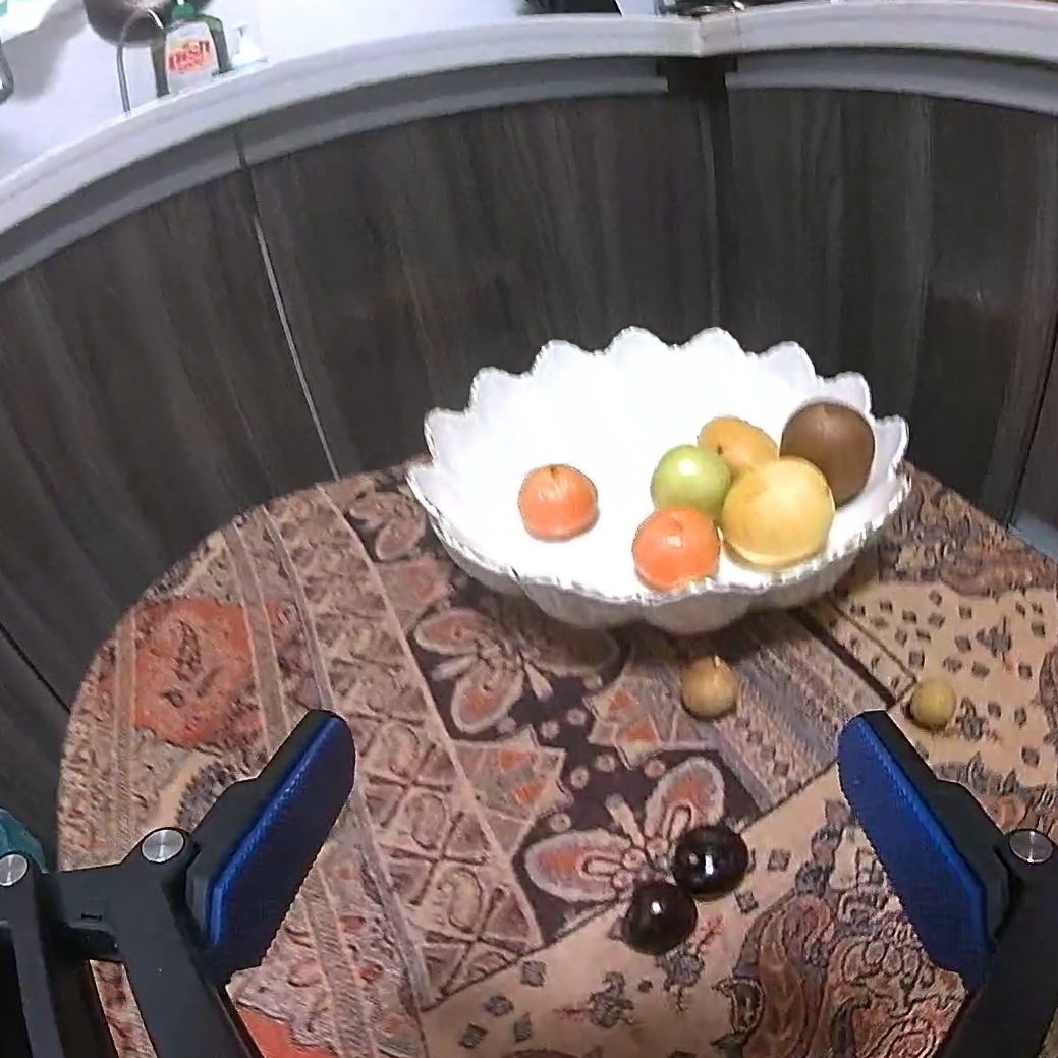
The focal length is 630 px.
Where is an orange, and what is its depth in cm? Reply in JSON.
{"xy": [679, 545], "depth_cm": 31.4}
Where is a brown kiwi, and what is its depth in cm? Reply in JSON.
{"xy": [826, 435], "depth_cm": 31.8}
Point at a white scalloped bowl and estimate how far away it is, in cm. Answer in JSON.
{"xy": [600, 411], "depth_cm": 44.8}
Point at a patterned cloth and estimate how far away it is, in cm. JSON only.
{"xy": [447, 1000], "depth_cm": 17.9}
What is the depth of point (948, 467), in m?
0.47
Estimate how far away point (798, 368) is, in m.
0.41
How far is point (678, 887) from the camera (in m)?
0.20
